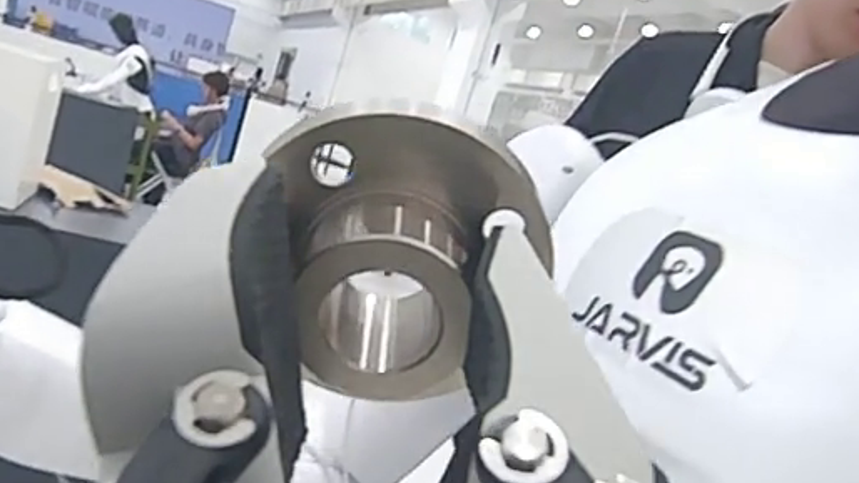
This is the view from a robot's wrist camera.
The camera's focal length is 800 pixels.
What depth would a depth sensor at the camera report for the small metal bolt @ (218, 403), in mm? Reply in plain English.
About 91 mm from the camera.
